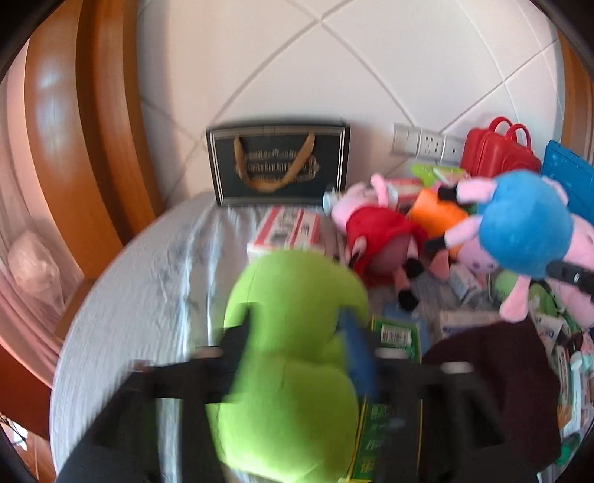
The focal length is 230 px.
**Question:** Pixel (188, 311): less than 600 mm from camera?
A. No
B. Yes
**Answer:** B

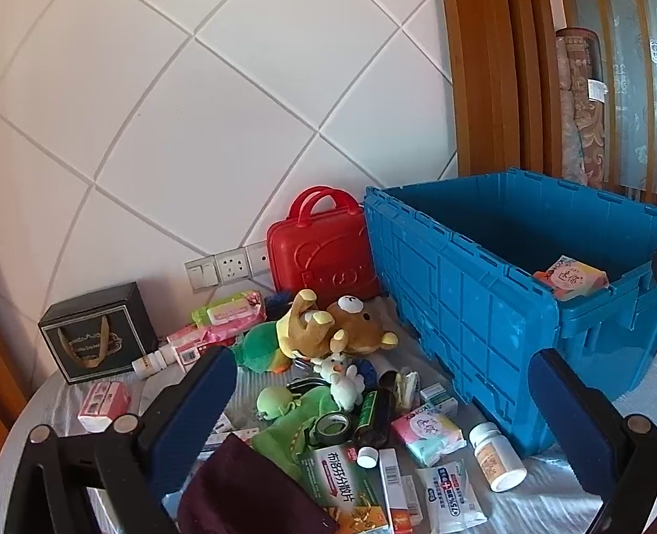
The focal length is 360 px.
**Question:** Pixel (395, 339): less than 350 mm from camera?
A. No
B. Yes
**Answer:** A

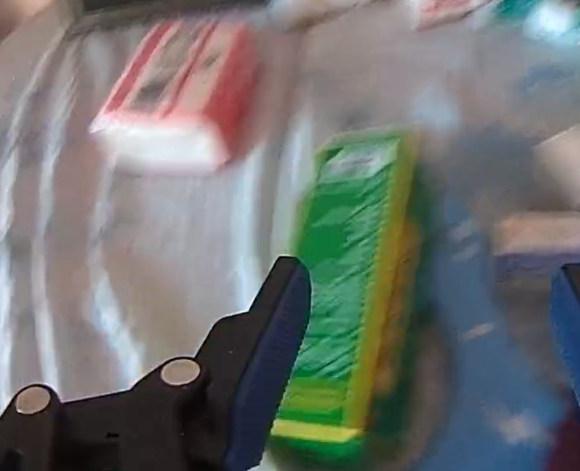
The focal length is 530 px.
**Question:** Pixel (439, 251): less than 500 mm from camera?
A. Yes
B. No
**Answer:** A

